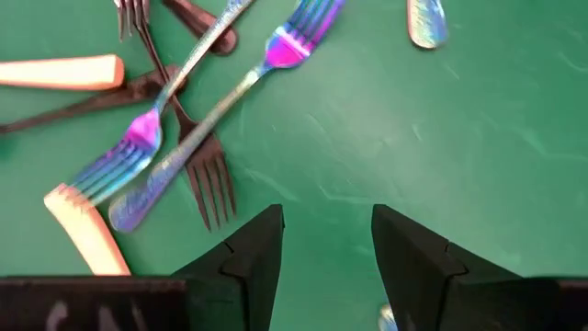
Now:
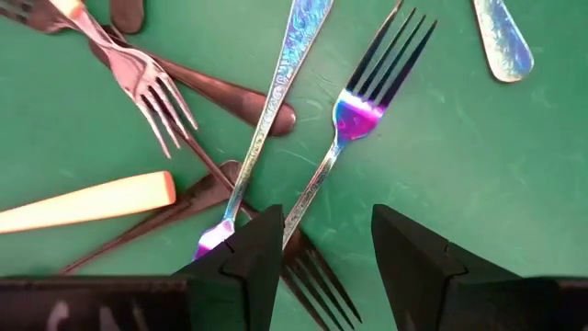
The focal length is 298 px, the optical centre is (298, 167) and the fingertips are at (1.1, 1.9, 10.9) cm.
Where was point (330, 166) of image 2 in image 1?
[249, 85]
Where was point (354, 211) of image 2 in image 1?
[264, 131]
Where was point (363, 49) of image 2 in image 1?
out of view
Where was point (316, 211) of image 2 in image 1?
[231, 124]
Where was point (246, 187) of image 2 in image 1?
[178, 88]
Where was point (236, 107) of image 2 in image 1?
[192, 23]
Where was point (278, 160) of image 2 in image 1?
[214, 74]
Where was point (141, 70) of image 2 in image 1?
out of view
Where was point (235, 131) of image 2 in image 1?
[185, 43]
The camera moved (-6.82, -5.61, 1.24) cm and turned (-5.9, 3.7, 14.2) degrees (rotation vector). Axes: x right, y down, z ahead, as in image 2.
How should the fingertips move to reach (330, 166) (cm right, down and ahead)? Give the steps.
In image 1: (249, 85)
Lens distortion: small
Corrected for the turn = (249, 85) rotated by (5.9, -3.7, -14.2) degrees = (204, 68)
Disparity in x = 204 - 330 = -126 px
Pixels from centre = 204 - 298 = -94 px
Depth = (focal length * move right - pixels from centre * move ahead) / disparity = (298 * (-6.82) - (-94) * 1.24) / (-126) = (-2032.36 - (-116.56)) / (-126) = -1915.8 / (-126) = 15.2 cm
Right of the camera = (x - centre x) * depth / focal length = (330 - 298) * 15.2 / 298 = 1.6 cm
Down from the camera = (y - centre y) * depth / focal length = (166 - 167) * 15.2 / 298 = -0.1 cm
Offset = (right, down, depth) - fingertips = (1.6, -0.1, 15.2) - (1.1, 1.9, 10.9) = (0.5, -2.0, 4.3) cm
Would closing now pinch that exact spot? no
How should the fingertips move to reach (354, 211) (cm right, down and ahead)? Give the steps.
In image 1: (264, 131)
Lens distortion: small
Corrected for the turn = (264, 131) rotated by (5.9, -3.7, -14.2) degrees = (232, 111)
Disparity in x = 232 - 354 = -122 px
Pixels from centre = 232 - 298 = -66 px
Depth = (focal length * move right - pixels from centre * move ahead) / disparity = (298 * (-6.82) - (-66) * 1.24) / (-122) = (-2032.36 - (-81.84)) / (-122) = -1950.52 / (-122) = 16.0 cm
Right of the camera = (x - centre x) * depth / focal length = (354 - 298) * 16.0 / 298 = 3.0 cm
Down from the camera = (y - centre y) * depth / focal length = (211 - 167) * 16.0 / 298 = 2.4 cm
Offset = (right, down, depth) - fingertips = (3.0, 2.4, 16.0) - (1.1, 1.9, 10.9) = (1.9, 0.5, 5.1) cm
Would closing now pinch that exact spot? no
